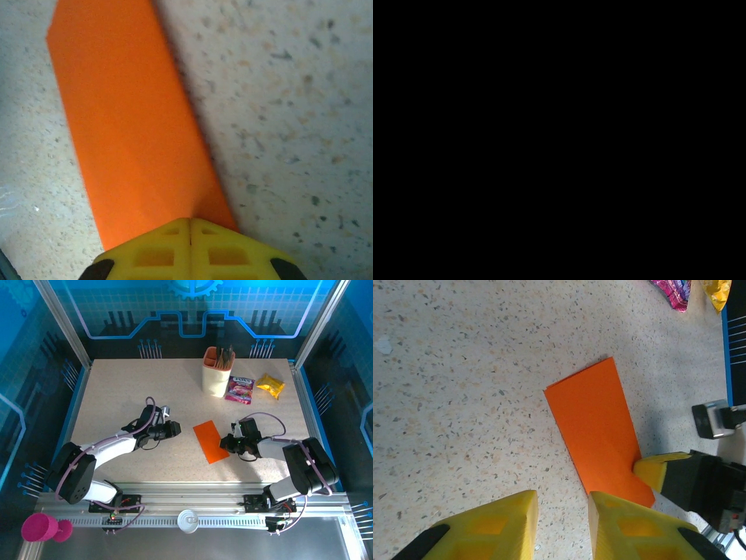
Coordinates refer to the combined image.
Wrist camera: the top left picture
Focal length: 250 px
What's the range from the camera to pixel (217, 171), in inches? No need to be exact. It's roughly 3 inches from the lens.
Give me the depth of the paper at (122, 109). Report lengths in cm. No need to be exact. It's about 11 centimeters away.
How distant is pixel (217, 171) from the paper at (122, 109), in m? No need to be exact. Estimated: 0.05 meters.
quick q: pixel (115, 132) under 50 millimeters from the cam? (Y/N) N
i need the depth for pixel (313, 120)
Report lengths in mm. The depth is 61 millimeters.
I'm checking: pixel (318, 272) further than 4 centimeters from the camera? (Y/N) Y
